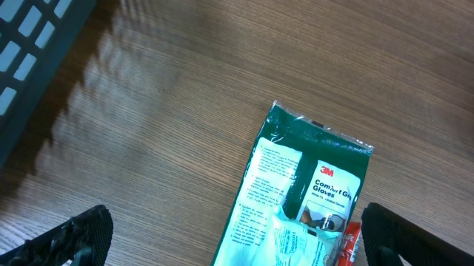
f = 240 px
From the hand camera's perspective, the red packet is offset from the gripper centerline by 138 mm down.
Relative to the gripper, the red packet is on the right.
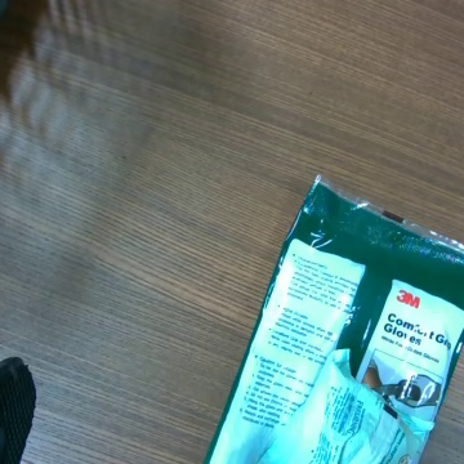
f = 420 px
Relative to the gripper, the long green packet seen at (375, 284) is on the right.
